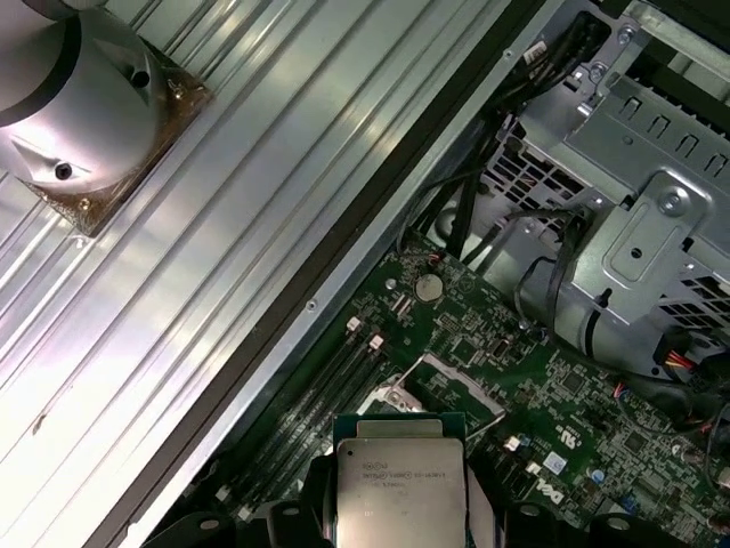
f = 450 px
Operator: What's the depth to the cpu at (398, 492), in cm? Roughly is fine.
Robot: 15 centimeters.
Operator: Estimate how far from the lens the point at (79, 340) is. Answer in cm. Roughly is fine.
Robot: 37 centimeters.
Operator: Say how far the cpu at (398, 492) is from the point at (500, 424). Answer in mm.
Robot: 195 millimeters.
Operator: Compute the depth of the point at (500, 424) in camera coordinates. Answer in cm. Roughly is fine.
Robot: 32 centimeters.
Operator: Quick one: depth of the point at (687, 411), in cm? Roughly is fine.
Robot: 32 centimeters.
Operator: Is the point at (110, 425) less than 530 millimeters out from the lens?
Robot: Yes.
